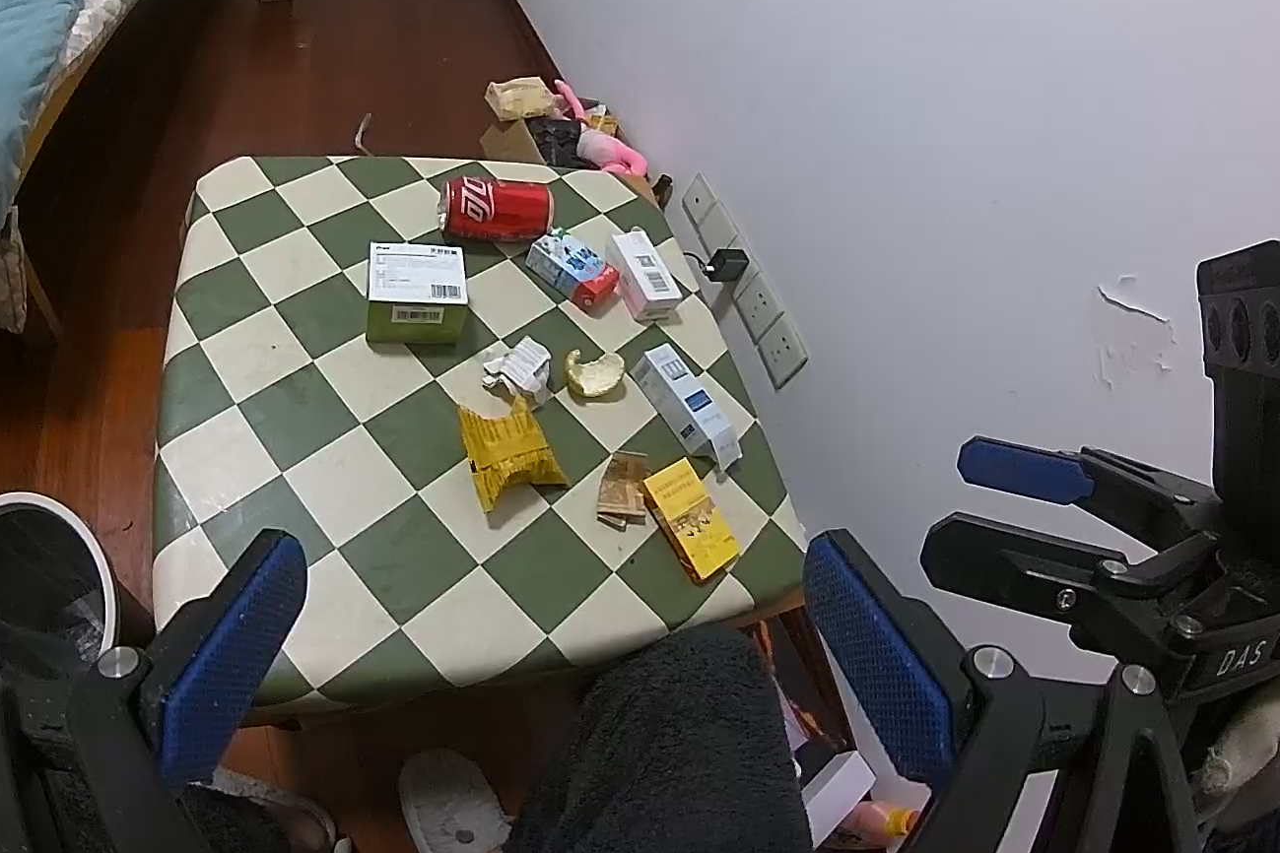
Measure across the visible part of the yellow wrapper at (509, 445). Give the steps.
Actual span: about 6.1 cm
Endpoints: (468, 461), (543, 433)
Span in the image = sqrt((543 - 468)^2 + (461 - 433)^2) = 80 px
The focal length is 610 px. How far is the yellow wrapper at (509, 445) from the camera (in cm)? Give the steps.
Depth = focal length * actual span / span in the image = 610 * 6.1 / 80 = 46.5 cm
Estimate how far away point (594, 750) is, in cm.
39.5
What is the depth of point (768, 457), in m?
0.58
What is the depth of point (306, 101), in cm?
137.8
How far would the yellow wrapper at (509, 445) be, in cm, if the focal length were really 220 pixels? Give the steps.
Depth = focal length * actual span / span in the image = 220 * 6.1 / 80 = 16.8 cm
